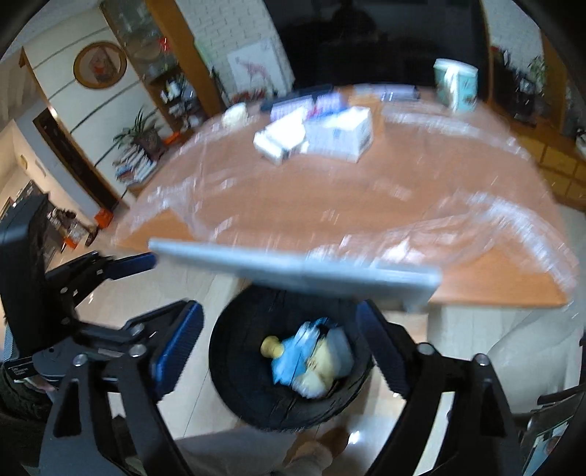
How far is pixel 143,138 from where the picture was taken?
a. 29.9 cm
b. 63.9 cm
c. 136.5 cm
c. 136.5 cm
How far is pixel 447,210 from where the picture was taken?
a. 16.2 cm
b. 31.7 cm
a. 16.2 cm
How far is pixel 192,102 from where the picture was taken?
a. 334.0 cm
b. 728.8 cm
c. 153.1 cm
c. 153.1 cm
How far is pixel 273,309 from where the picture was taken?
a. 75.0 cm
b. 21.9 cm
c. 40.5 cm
c. 40.5 cm
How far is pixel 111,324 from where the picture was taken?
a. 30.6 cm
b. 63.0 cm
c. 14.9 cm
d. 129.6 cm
d. 129.6 cm
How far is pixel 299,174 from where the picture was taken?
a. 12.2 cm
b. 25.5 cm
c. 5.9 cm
b. 25.5 cm
